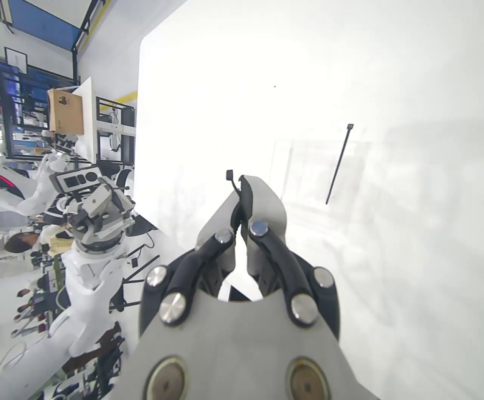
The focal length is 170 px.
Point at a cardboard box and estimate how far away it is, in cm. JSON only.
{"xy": [64, 104], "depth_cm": 125.5}
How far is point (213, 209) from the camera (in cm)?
37.2
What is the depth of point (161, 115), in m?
0.48
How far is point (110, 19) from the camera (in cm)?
245.1
